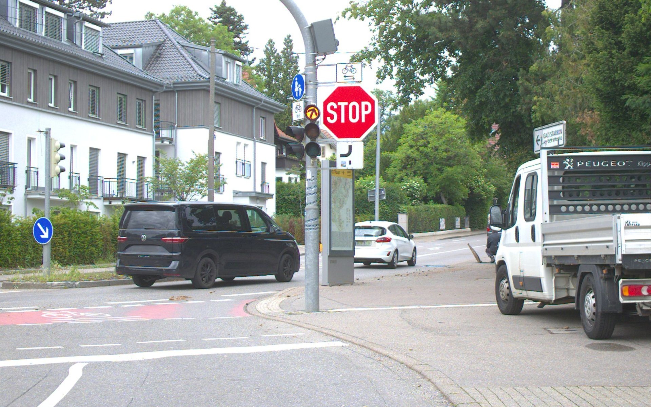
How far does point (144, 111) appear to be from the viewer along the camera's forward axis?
199 ft

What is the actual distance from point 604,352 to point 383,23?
18.0 meters

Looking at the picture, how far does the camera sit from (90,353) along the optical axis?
39.9 ft

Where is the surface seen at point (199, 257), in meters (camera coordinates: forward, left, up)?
(24.57, 2.62, -1.22)

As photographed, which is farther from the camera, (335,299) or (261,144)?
(261,144)

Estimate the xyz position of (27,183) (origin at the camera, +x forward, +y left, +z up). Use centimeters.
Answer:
(5004, 1274, 67)

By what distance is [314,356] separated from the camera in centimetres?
1189

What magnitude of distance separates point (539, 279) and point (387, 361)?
4298mm

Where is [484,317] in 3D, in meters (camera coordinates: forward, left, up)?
(16.06, -2.22, -1.63)

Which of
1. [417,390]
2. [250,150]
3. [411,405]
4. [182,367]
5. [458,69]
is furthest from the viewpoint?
[250,150]

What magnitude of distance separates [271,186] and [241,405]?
67976mm

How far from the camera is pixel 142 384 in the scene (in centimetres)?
982

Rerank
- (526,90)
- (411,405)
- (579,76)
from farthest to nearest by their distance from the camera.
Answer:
(526,90) → (579,76) → (411,405)

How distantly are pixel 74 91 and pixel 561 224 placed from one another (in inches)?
1684

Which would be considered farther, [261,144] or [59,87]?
[261,144]

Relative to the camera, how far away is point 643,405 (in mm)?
8291

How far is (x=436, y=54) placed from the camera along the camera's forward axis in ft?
95.4

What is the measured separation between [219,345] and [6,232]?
27851 millimetres

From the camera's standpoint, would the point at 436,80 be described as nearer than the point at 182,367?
No

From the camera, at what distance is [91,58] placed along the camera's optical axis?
180ft

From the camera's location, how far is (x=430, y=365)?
35.6ft

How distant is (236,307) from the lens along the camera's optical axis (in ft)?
62.9

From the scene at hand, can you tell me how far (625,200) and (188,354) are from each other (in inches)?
237
